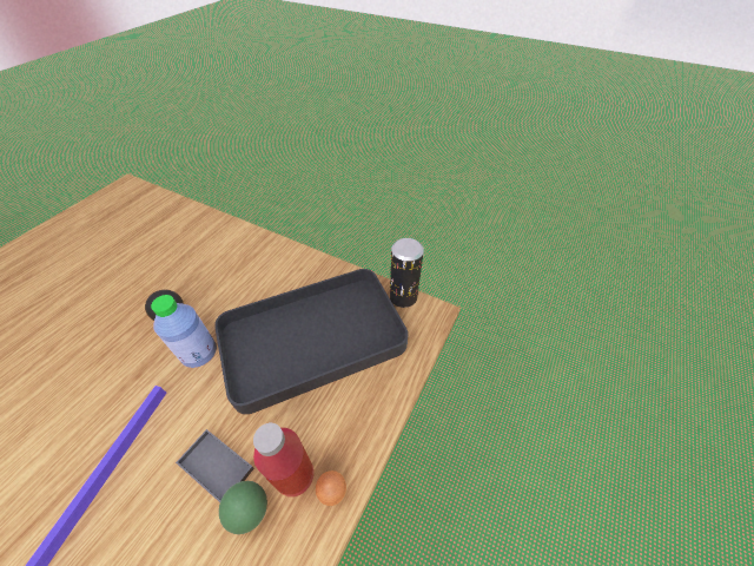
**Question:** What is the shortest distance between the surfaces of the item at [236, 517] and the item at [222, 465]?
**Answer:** Approximately 7 millimeters

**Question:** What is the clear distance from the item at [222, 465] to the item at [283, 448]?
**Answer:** Approximately 30 millimeters

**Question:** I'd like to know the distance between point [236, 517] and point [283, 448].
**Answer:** Approximately 118 millimeters

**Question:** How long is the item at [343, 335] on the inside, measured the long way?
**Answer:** Approximately 289 millimeters

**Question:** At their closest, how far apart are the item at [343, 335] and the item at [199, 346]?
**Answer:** Approximately 10 millimeters

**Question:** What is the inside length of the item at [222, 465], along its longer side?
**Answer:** Approximately 87 millimeters

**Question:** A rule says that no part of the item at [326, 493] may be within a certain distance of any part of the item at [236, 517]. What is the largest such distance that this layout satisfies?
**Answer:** Approximately 60 millimeters

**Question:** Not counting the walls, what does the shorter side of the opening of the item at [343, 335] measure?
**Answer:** Approximately 176 millimeters

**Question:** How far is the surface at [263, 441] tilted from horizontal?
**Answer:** Approximately 0°

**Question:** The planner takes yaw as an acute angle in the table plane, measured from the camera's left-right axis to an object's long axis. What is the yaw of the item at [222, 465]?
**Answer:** Approximately 33°

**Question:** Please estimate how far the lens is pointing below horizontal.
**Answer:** Approximately 50°

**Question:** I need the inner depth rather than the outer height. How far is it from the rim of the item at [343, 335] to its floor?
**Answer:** Approximately 30 millimeters

